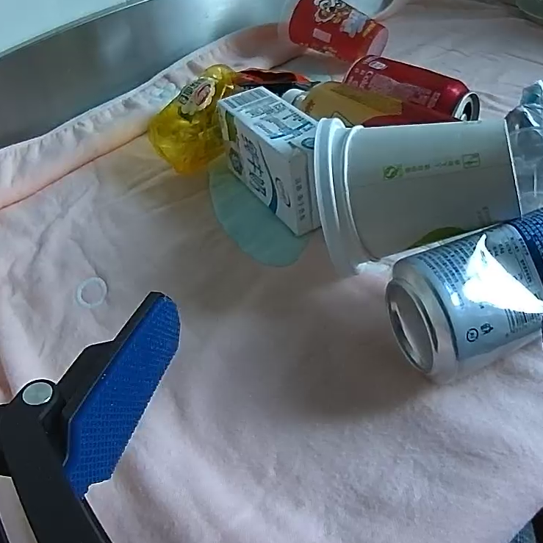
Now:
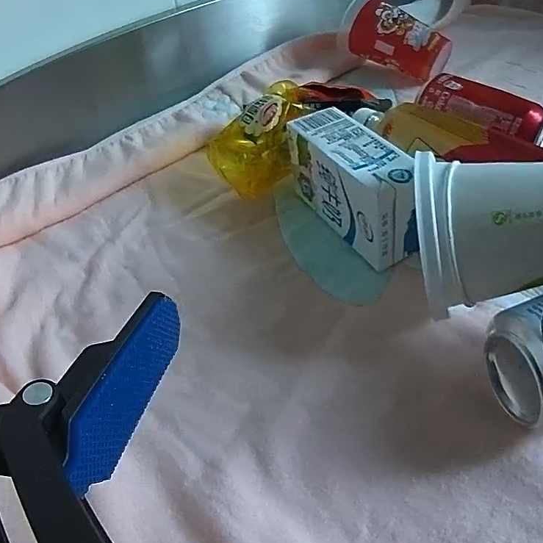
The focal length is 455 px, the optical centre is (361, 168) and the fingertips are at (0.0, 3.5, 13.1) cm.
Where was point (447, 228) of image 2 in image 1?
[343, 184]
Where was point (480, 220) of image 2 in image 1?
[373, 175]
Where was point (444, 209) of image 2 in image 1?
[340, 166]
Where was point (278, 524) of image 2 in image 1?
[189, 461]
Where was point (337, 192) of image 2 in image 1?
[259, 162]
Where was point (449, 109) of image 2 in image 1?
[372, 87]
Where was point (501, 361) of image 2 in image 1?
[401, 310]
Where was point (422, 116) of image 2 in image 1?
[343, 93]
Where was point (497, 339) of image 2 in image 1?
[393, 287]
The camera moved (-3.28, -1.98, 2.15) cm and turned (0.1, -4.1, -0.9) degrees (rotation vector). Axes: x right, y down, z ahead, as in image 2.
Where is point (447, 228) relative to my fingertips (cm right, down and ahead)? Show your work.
In image 1: (343, 184)
Lens distortion: small
With the camera's turn undone = (343, 184) rotated by (-0.1, 4.1, 0.9) degrees = (375, 185)
Shift in x = 375 - 447 = -72 px
Pixels from centre = 375 - 361 = 14 px
Depth = (focal length * move right - pixels from centre * move ahead) / shift = (455 * (-3.28) - 14 * 2.15) / (-72) = (-1492.4 - 30.1) / (-72) = -1522.5 / (-72) = 21.1 cm
Right of the camera = (x - centre x) * depth / focal length = (447 - 361) * 21.1 / 455 = 4.0 cm
Down from the camera = (y - centre y) * depth / focal length = (228 - 168) * 21.1 / 455 = 2.8 cm
Offset = (right, down, depth) - fingertips = (4.0, 2.8, 21.1) - (0.0, 3.5, 13.1) = (4.0, -0.7, 8.0) cm
If I closed now, would that point be between the fingertips? no
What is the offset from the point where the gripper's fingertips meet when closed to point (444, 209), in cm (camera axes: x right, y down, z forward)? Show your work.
In image 1: (340, 166)
Lens distortion: small
With the camera's turn undone = (340, 166) rotated by (-0.1, 4.1, 0.9) degrees = (373, 167)
Shift in x = 373 - 444 = -71 px
Pixels from centre = 373 - 361 = 12 px
Depth = (focal length * move right - pixels from centre * move ahead) / shift = (455 * (-3.28) - 12 * 2.15) / (-71) = (-1492.4 - 25.8) / (-71) = -1518.2 / (-71) = 21.4 cm
Right of the camera = (x - centre x) * depth / focal length = (444 - 361) * 21.4 / 455 = 3.9 cm
Down from the camera = (y - centre y) * depth / focal length = (209 - 168) * 21.4 / 455 = 1.9 cm
Offset = (right, down, depth) - fingertips = (3.9, 1.9, 21.4) - (0.0, 3.5, 13.1) = (3.9, -1.6, 8.3) cm
If I closed now, would that point be between the fingertips? no
